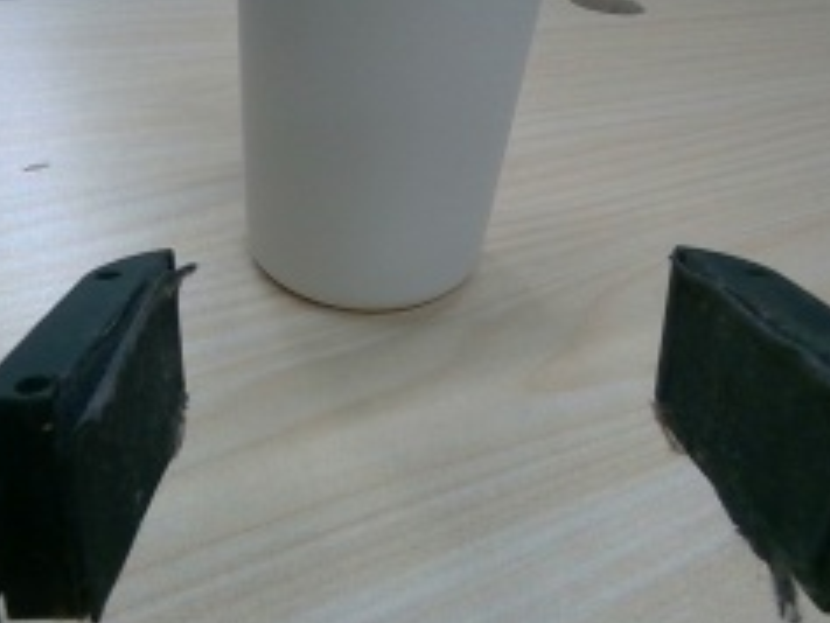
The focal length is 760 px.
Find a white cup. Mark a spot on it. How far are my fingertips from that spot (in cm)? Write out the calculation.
Where the fingertips would meet: pixel (429, 292), depth ~ 11.4 cm
White cup: pixel (386, 85), depth ~ 16.5 cm
Forward = object depth - fingertip depth = 16.5 - 11.4 = 5.1 cm
Right of the fingertips ~ -0.5 cm
Down from the fingertips ~ -4.1 cm
Total distance = sqrt(forward**2 + right**2 + down**2) = sqrt(5.1**2 + (-0.5)**2 + (-4.1)**2) = 6.6 cm
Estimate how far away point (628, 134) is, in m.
0.320
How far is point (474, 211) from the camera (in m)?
0.200
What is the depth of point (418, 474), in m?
0.163
